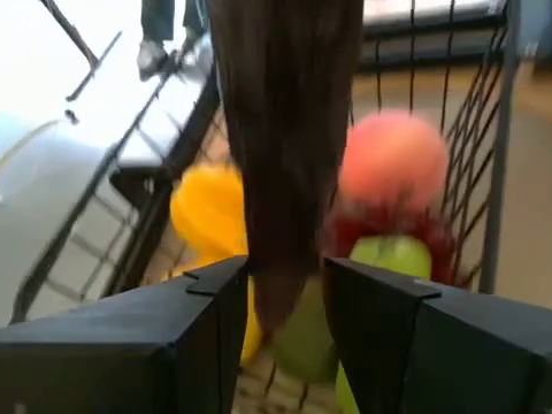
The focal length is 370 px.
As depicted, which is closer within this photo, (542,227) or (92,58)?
(542,227)

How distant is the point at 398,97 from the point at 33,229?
186.0 centimetres

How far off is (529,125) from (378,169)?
156 millimetres

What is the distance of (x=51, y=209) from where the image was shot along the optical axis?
175.6 cm

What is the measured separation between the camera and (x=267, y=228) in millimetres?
98

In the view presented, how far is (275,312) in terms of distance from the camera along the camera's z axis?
0.120m

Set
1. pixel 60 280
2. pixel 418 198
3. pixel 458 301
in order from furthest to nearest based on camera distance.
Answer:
1. pixel 60 280
2. pixel 418 198
3. pixel 458 301

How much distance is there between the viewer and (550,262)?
0.252 m

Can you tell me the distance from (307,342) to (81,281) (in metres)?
1.453

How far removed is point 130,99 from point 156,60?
1.095 feet

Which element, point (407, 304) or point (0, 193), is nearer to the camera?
point (407, 304)

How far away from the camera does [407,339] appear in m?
0.068

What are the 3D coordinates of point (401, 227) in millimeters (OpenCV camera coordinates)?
(67, 11, 202)

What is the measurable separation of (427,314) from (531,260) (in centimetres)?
24.3

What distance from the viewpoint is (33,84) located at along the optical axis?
263.2 centimetres

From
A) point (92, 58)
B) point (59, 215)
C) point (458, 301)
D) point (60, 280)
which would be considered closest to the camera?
point (458, 301)

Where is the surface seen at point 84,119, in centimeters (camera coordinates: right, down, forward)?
(-114.6, -52.6, 216.1)

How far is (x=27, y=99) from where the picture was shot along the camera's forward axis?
8.301ft

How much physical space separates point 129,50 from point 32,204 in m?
1.282

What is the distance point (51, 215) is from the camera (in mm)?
1727

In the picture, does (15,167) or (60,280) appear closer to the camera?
(60,280)

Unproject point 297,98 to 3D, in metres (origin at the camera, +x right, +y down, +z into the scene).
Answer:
(0.004, -0.023, 0.080)

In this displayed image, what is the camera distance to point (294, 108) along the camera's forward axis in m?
0.081
